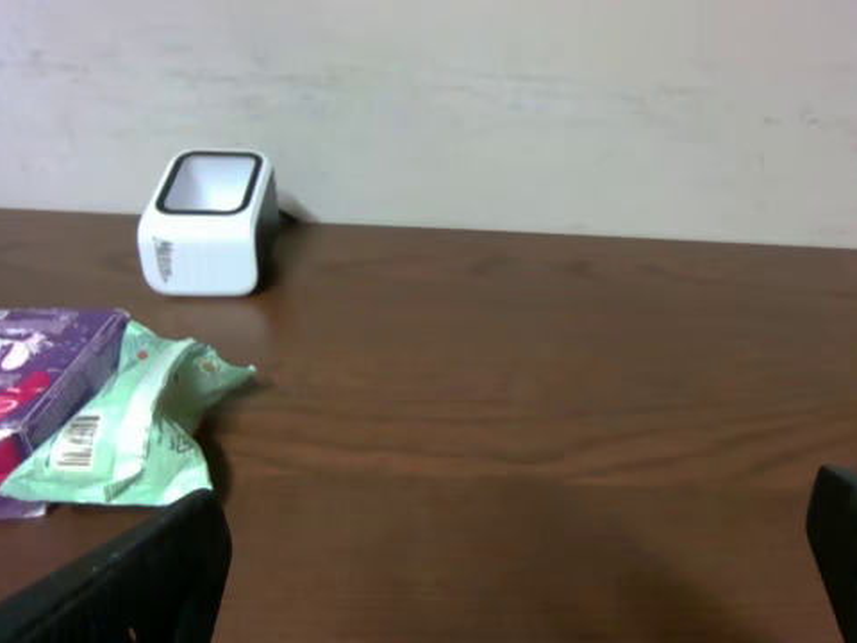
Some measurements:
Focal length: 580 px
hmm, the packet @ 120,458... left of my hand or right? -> left
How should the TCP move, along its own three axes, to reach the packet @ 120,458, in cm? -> 17.9 left; 9.9 down; 14.4 forward
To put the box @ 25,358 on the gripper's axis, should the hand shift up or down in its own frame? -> down
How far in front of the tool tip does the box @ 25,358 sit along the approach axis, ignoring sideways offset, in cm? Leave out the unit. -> 18.5
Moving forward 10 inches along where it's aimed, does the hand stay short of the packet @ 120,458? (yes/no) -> no
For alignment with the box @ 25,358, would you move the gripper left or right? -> left
